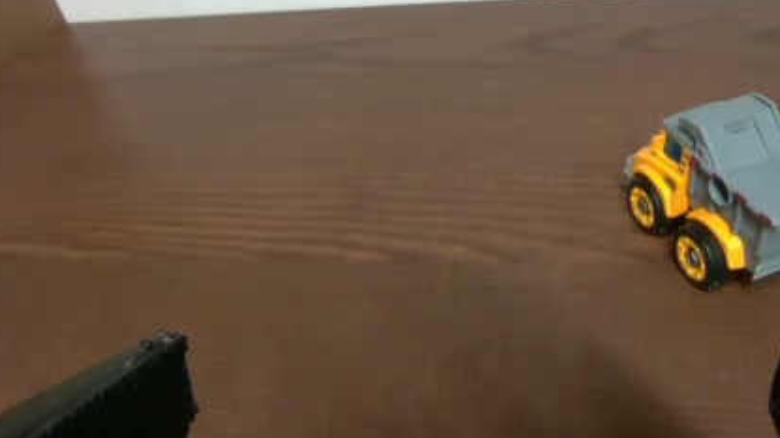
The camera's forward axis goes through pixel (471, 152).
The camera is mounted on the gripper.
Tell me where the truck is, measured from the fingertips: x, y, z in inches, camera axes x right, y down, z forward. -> (4.5, -0.7, 6.7)
